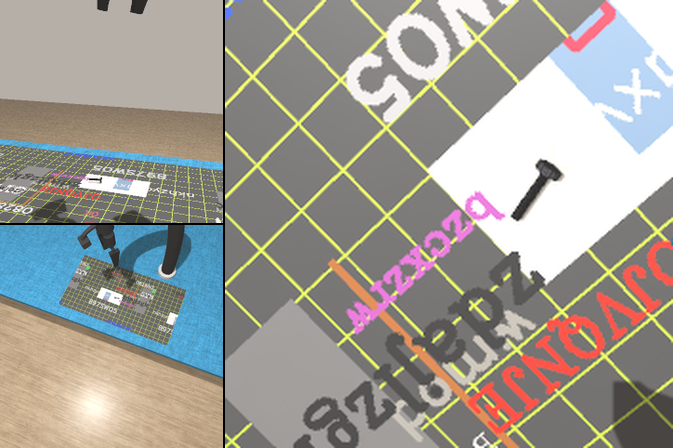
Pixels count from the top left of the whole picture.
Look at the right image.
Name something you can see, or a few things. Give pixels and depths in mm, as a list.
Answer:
- bolt [544,174]: 385 mm

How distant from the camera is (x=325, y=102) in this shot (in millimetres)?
403

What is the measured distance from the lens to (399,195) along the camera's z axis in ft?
1.336

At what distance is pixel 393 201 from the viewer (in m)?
0.408

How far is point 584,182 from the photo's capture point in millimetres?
393

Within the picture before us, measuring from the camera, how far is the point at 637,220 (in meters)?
0.393

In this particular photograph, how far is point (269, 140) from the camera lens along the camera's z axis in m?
0.411
